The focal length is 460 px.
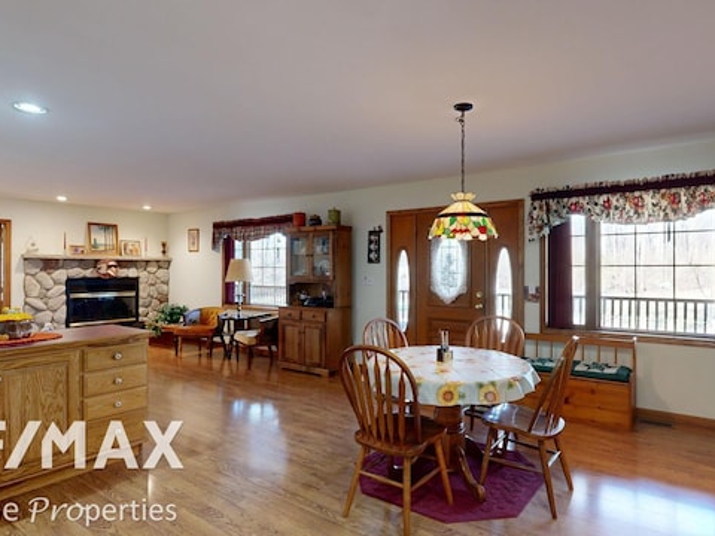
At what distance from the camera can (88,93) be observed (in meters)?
2.82

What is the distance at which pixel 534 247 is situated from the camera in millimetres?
4573

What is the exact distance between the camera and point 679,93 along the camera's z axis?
2.61 meters

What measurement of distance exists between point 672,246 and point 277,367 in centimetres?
475

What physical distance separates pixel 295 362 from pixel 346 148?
314cm

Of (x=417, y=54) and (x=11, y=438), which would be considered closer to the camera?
(x=417, y=54)

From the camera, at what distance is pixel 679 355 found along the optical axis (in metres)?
3.82

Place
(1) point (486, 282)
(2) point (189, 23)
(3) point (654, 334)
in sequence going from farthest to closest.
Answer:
1. (1) point (486, 282)
2. (3) point (654, 334)
3. (2) point (189, 23)

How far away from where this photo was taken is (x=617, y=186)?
4011 millimetres

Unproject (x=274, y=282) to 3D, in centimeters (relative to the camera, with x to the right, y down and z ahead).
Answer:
(-127, 22, 731)

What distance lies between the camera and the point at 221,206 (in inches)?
308

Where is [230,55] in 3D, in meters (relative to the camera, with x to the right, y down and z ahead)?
(-0.61, -1.03, 2.29)

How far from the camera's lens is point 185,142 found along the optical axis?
3858 mm

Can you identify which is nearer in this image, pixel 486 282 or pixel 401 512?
pixel 401 512

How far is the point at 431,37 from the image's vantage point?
2061mm

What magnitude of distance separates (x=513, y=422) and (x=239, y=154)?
10.4 ft

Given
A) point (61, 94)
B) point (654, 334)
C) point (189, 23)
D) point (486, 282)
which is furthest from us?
point (486, 282)

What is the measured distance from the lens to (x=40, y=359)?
113 inches

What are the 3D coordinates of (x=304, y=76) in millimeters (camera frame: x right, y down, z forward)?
(-278, -1026, 2515)

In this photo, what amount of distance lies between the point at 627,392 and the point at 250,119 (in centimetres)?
359

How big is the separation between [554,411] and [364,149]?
2.55 metres

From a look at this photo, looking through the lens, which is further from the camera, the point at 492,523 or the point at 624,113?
the point at 624,113

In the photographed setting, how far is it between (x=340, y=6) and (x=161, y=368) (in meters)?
5.57
